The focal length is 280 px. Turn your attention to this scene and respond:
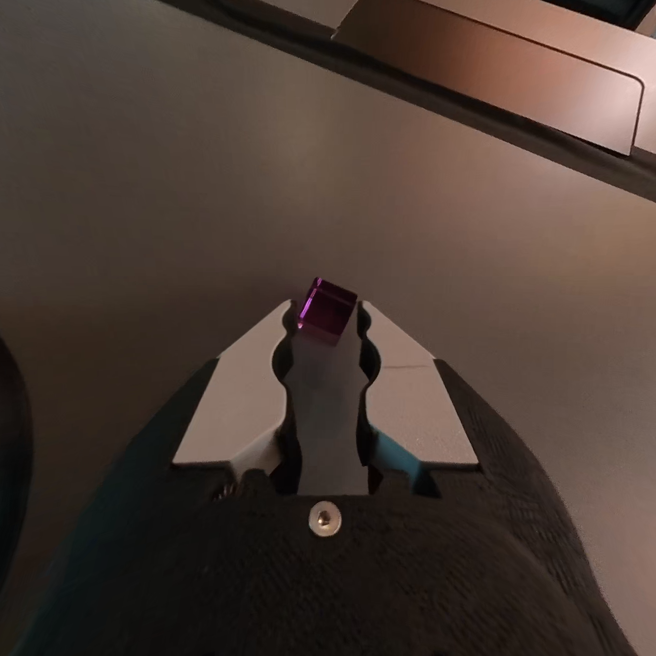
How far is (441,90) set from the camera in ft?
0.720

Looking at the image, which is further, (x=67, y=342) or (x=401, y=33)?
(x=401, y=33)

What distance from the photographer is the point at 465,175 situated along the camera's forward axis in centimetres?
19.5

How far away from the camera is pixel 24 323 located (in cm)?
15.0

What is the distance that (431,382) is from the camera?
3.33 inches

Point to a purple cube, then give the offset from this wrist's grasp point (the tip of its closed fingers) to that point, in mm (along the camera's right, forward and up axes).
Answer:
(326, 314), offset (0, -11, -7)

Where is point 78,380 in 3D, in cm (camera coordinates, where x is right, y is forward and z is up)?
(-13.0, 14.3, -2.7)

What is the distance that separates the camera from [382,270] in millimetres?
170

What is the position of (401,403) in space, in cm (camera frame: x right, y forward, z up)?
(2.1, 7.8, -2.1)

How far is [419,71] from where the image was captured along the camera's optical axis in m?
0.224

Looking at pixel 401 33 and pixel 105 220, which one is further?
pixel 401 33

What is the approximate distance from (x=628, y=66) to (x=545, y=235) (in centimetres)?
20.8

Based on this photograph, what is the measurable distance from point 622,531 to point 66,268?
32.7 cm

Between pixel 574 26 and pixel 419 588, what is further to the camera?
pixel 574 26

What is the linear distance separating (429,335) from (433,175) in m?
0.118

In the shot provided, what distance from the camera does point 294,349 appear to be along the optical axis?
6.04 inches

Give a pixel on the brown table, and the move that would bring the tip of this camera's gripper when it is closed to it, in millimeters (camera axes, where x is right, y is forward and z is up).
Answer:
[177, 177], offset (-100, 30, 86)

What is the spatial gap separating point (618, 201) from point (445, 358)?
179mm

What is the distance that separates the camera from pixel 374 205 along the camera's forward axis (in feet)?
0.605
